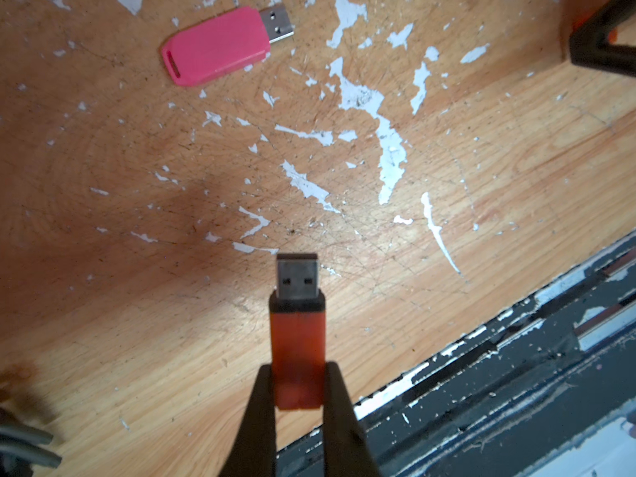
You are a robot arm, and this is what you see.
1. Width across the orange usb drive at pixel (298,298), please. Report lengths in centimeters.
approx. 1.6cm
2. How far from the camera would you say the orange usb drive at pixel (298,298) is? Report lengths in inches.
approx. 3.3in
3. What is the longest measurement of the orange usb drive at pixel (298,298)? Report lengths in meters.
approx. 0.048m
